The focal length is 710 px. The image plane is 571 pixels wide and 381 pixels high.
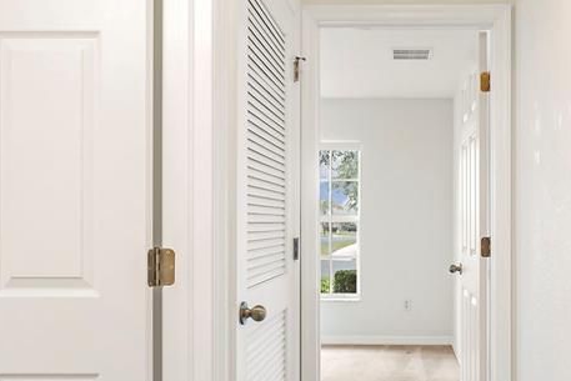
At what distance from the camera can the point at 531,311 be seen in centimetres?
246

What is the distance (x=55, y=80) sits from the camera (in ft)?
5.46

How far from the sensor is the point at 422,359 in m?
6.04

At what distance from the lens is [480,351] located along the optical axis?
3118 millimetres

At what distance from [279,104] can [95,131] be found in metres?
1.00

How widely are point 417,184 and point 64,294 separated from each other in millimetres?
5489

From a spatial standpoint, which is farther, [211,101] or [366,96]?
[366,96]

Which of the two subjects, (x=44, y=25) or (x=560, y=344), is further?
(x=560, y=344)

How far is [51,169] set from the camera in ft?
5.43

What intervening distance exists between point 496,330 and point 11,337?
1.87 m

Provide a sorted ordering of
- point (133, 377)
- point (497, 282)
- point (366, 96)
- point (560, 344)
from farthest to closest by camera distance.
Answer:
point (366, 96), point (497, 282), point (560, 344), point (133, 377)

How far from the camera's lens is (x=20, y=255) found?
5.44ft

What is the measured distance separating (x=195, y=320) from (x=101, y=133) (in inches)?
18.0

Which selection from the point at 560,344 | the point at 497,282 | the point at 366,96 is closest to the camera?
the point at 560,344

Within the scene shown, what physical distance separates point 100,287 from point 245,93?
648 millimetres

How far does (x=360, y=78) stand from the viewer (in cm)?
606

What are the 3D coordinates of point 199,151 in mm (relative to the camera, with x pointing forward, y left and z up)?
(1638, 184, 84)

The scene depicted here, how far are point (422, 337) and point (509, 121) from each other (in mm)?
4313

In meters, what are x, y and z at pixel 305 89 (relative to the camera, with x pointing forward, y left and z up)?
(2.95, -0.09, 0.41)

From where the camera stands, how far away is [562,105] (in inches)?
78.9

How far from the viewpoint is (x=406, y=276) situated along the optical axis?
22.4ft

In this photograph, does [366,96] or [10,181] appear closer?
[10,181]

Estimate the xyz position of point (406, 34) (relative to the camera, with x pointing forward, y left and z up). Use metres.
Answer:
(4.67, -0.80, 1.02)
